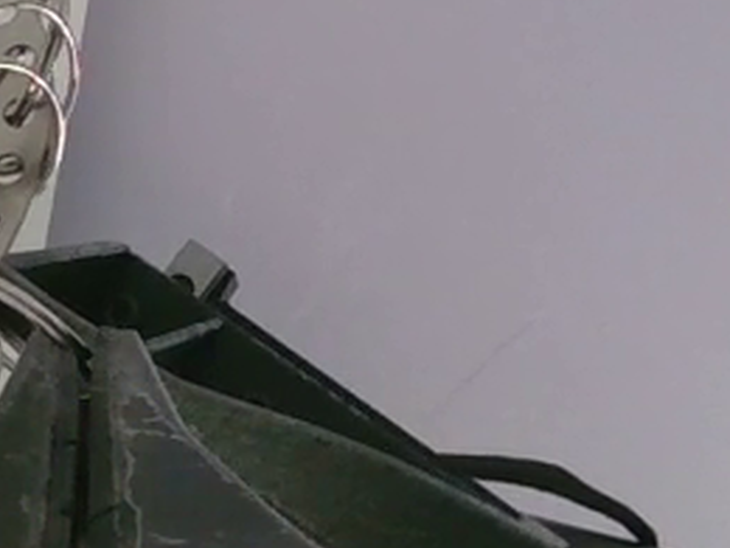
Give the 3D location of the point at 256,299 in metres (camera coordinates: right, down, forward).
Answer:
(-0.074, 0.017, 0.808)

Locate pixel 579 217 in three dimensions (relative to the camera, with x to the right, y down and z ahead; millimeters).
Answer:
(127, -36, 796)

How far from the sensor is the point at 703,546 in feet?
2.62

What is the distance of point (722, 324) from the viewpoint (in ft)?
2.60

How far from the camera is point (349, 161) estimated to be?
0.80 meters

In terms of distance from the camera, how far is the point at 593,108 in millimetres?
794

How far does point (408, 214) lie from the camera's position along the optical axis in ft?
2.63

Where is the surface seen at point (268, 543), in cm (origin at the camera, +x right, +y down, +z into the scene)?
(-0.7, 1.8, 8.3)

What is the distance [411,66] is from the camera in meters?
0.80

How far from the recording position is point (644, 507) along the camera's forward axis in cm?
79.9

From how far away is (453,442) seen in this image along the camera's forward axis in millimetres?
803

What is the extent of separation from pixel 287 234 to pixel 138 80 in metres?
0.15

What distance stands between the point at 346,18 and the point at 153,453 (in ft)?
2.38

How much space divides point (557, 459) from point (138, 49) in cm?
37.8

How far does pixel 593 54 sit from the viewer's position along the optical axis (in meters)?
0.79
